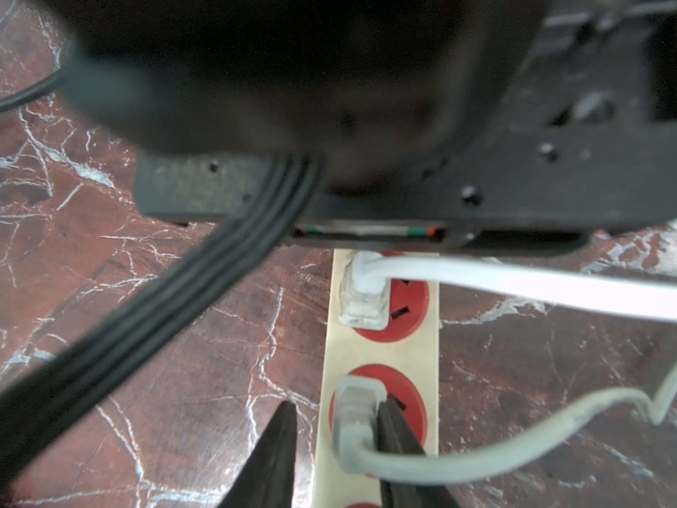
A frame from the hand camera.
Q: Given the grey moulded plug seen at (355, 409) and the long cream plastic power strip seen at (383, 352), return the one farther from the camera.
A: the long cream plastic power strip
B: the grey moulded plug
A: A
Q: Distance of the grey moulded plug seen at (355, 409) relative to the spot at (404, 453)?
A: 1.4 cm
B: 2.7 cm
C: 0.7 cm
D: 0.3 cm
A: B
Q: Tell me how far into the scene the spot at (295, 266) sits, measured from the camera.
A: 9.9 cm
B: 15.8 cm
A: B
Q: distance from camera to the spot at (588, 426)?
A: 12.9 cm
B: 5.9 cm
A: A
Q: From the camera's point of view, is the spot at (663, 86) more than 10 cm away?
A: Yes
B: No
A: B
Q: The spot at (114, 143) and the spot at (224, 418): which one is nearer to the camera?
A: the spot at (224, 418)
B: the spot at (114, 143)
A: A
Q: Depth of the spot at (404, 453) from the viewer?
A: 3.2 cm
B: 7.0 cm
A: B
